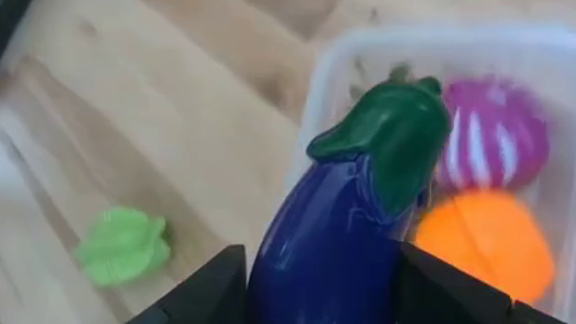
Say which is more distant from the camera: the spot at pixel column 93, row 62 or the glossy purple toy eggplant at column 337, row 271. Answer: the spot at pixel column 93, row 62
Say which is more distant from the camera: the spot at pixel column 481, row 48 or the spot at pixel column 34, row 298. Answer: the spot at pixel column 34, row 298
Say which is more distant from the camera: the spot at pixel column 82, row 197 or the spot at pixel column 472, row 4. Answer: the spot at pixel column 82, row 197
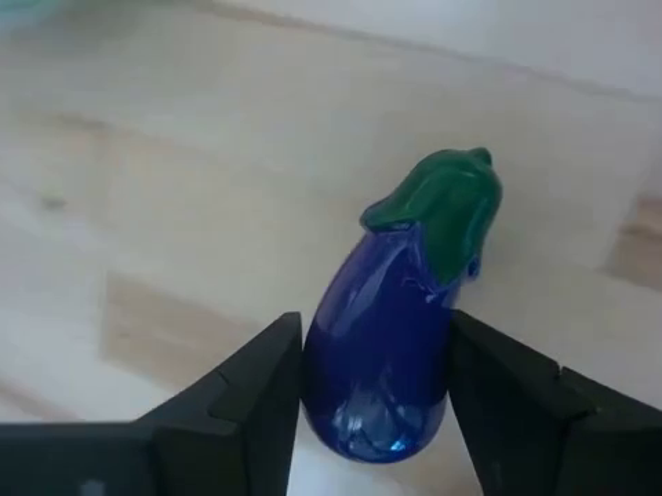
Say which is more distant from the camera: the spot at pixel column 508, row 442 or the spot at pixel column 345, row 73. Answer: the spot at pixel column 345, row 73
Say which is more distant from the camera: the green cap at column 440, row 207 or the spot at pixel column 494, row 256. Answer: the spot at pixel column 494, row 256
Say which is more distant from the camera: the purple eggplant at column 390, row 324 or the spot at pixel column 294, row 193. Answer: the spot at pixel column 294, row 193
